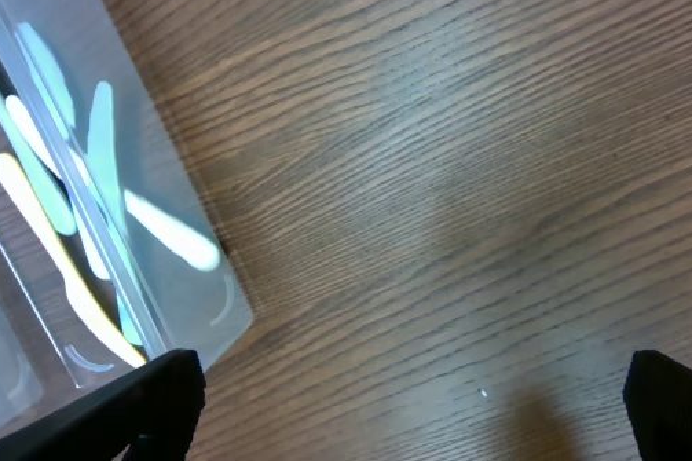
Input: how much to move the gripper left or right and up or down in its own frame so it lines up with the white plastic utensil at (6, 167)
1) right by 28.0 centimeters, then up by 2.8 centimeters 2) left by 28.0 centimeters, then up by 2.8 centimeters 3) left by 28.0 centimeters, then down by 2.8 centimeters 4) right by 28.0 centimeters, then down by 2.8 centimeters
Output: 3) left by 28.0 centimeters, then down by 2.8 centimeters
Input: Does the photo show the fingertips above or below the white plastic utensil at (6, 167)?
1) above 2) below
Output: 2) below
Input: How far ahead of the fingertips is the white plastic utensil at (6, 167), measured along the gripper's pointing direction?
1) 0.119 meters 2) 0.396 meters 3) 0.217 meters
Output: 3) 0.217 meters
